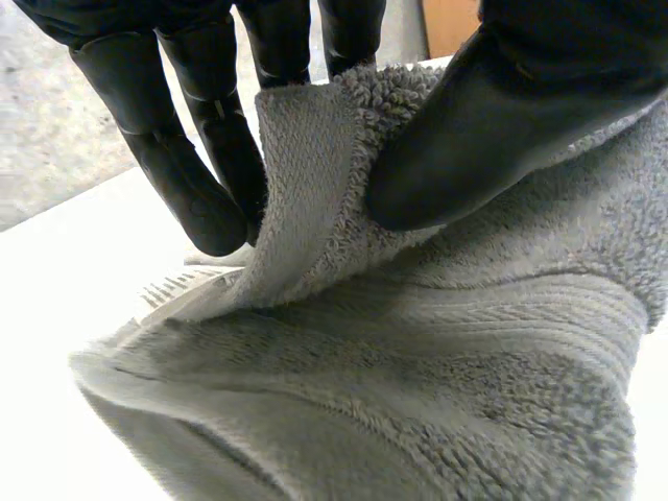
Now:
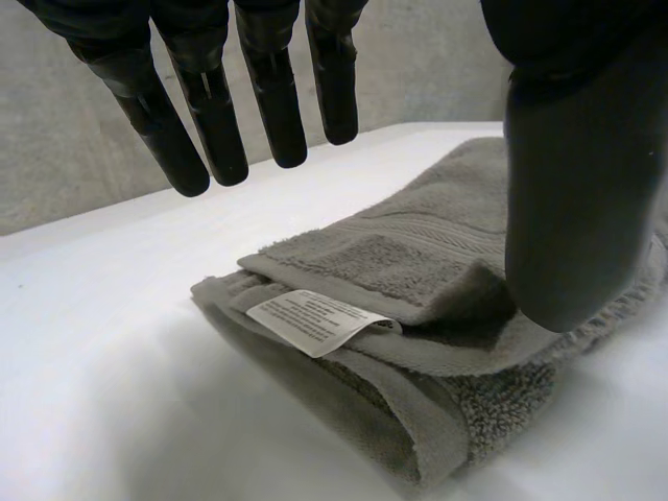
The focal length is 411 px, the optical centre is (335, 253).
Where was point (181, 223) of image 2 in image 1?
[62, 256]
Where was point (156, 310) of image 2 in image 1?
[17, 406]
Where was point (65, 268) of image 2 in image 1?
out of view
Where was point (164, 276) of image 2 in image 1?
[34, 342]
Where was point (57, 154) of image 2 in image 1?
out of view
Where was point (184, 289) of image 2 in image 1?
[60, 359]
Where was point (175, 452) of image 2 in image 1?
out of view
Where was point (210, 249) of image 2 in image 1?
[98, 287]
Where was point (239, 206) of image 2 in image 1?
[134, 217]
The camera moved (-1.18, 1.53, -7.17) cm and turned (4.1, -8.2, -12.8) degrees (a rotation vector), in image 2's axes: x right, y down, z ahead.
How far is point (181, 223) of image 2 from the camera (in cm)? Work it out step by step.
Same point in image 1: (62, 256)
Lens distortion: small
Without the rotation = (62, 256) rotated by (-4.1, 8.2, 12.8) degrees = (142, 234)
Shift in x = 142 − 181 = -39 px
Pixels from centre = 142 − 335 = -193 px
Depth = (focal length × move right − pixels from centre × move ahead) / shift = (411 × (-1.18) − (-193) × (-7.17)) / (-39) = (-484.98 − 1383.81) / (-39) = -1868.79 / (-39) = 47.9 cm
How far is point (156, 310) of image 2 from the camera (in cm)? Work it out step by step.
Same point in image 1: (17, 406)
Lens distortion: small
Without the rotation = (17, 406) rotated by (-4.1, 8.2, 12.8) degrees = (70, 360)
Shift in x = 70 − 156 = -86 px
Pixels from centre = 70 − 335 = -265 px
Depth = (focal length × move right − pixels from centre × move ahead) / shift = (411 × (-1.18) − (-265) × (-7.17)) / (-86) = (-484.98 − 1900.05) / (-86) = -2385.03 / (-86) = 27.7 cm
